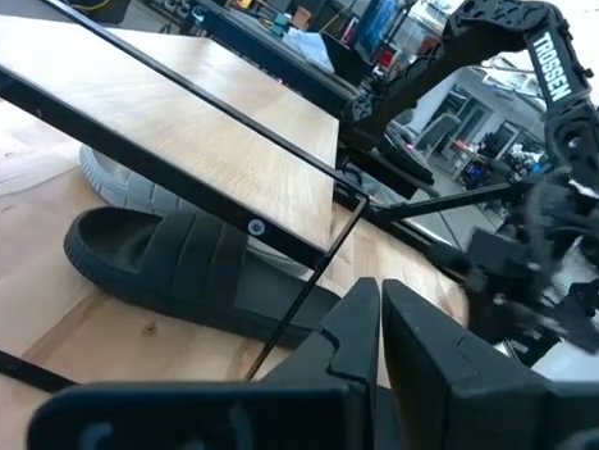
In the left-right direction, how far is the black slide seen at (115, 237) from the fingers?
16.4 cm left
distance from fingertips to the light grey slide seen at (127, 191)?
27.2 cm
Find the depth of the black slide seen at (115, 237).
27.8 cm
